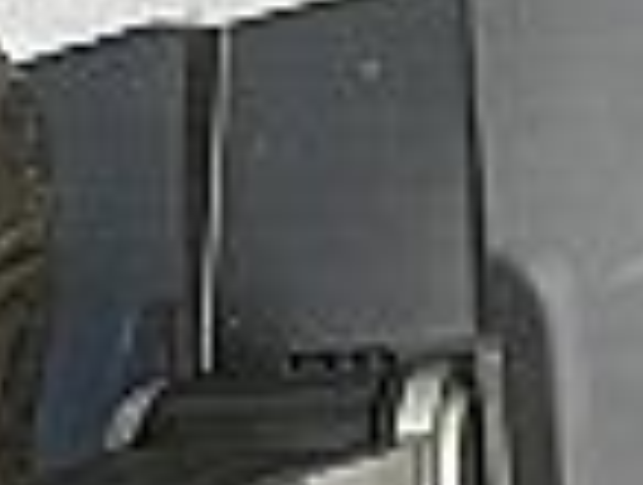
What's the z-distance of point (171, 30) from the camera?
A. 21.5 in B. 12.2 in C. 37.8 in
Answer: A. 21.5 in
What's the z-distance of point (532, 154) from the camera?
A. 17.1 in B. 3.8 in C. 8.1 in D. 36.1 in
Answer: A. 17.1 in
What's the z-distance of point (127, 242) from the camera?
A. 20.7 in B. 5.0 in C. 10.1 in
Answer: A. 20.7 in
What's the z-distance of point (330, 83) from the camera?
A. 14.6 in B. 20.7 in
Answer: B. 20.7 in
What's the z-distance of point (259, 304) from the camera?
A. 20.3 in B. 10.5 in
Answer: A. 20.3 in
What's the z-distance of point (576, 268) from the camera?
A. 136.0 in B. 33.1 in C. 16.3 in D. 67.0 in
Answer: C. 16.3 in
